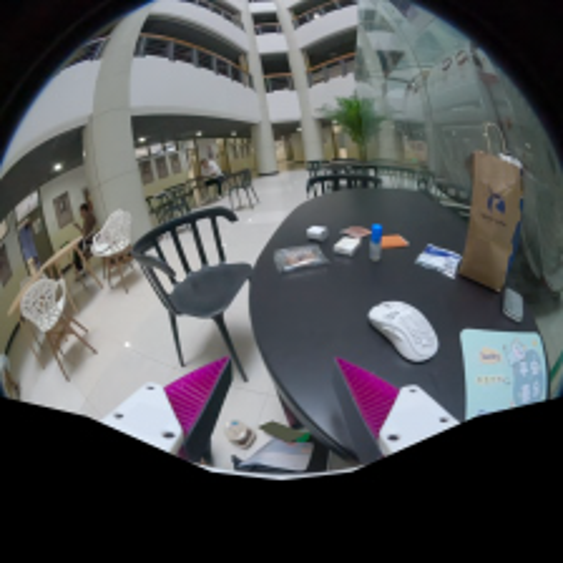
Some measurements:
How far does the surface at 385,433 lie from the point of view of this shot in meters? Leave out the unit.

0.064

Distance from camera: which is greater, the surface at 245,350 or the surface at 142,277?

surface at 142,277

Figure out whether the surface at 431,348 or the round dark table located at 315,315 is nearer the camera. Don't guess: give can't see it if it isn't shown.

surface at 431,348

